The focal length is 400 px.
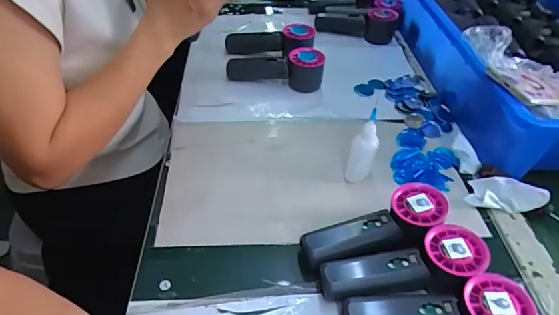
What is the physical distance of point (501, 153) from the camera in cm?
51.4

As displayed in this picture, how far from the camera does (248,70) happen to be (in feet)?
2.17

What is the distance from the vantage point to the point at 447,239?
1.261 feet

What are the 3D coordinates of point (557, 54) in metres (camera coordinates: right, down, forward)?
(0.507, -0.188, 0.721)

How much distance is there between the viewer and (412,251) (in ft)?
1.27

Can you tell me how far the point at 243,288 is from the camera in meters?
0.39

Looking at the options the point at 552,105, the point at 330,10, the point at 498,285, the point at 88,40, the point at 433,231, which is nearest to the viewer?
the point at 498,285

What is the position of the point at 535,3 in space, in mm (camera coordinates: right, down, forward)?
(593, -357, 916)

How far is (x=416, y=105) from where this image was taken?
633 mm

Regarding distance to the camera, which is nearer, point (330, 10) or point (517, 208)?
point (517, 208)

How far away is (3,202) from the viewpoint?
4.085ft

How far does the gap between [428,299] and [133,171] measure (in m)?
0.47

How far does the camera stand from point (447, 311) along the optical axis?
347 mm

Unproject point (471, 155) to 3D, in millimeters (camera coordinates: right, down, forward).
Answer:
(261, -3, 540)

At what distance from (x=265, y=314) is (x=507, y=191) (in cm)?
33.6

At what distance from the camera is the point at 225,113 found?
1.973 feet

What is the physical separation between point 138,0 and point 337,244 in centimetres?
45.7

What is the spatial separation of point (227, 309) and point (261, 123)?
0.29 meters

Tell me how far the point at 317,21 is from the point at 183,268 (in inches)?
23.32

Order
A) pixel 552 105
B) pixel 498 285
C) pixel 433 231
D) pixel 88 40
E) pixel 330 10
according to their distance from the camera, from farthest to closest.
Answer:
1. pixel 330 10
2. pixel 552 105
3. pixel 88 40
4. pixel 433 231
5. pixel 498 285

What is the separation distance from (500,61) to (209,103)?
424 mm

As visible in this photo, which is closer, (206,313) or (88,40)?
(206,313)

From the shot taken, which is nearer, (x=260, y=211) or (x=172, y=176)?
(x=260, y=211)
